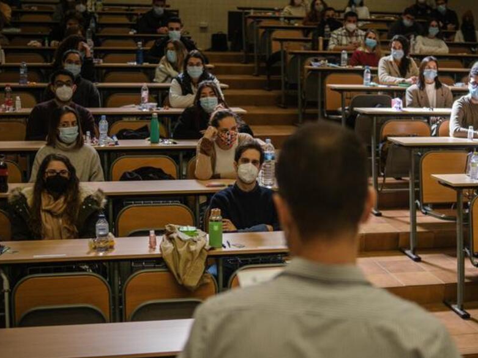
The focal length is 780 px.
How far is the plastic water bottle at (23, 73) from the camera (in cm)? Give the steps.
Edges: (23, 62), (23, 84)
Real size ≈ 24.3 cm
Size in pixels = 84 − 62 = 22 px
Depth = focal length × real size / size in pixels = 780 × 24.3 / 22 = 861.5 cm
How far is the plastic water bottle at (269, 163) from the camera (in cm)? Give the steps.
Edges: (269, 138), (268, 187)
Real size ≈ 35.1 cm
Size in pixels = √((269 − 268)² + (187 − 138)²) = 49 px
Depth = focal length × real size / size in pixels = 780 × 35.1 / 49 = 558.7 cm
